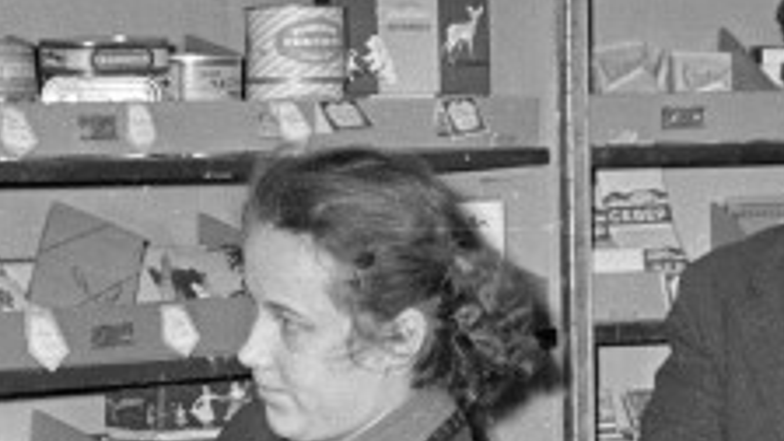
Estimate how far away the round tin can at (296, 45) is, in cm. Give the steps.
Opposite edges: (244, 53), (348, 53)
Physical size ≈ 16.1 cm
Apparent size = 348 − 244 = 104 px
Focal length ≈ 2660 px
Distance = focal length × physical size / apparent size = 2660 × 16.1 / 104 = 411.8 cm
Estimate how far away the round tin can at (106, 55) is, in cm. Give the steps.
Opposite edges: (36, 58), (171, 57)
Physical size ≈ 19.7 cm
Apparent size = √((171 − 36)² + (58 − 57)²) = 135 px
Distance = focal length × physical size / apparent size = 2660 × 19.7 / 135 = 388.2 cm
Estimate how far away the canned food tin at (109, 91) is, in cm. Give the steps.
Opposite edges: (39, 89), (164, 89)
Physical size ≈ 18.2 cm
Apparent size = 164 − 39 = 125 px
Distance = focal length × physical size / apparent size = 2660 × 18.2 / 125 = 387.3 cm
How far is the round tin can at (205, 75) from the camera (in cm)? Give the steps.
Opposite edges: (167, 75), (243, 75)
Physical size ≈ 11.5 cm
Apparent size = 243 − 167 = 76 px
Distance = focal length × physical size / apparent size = 2660 × 11.5 / 76 = 402.5 cm
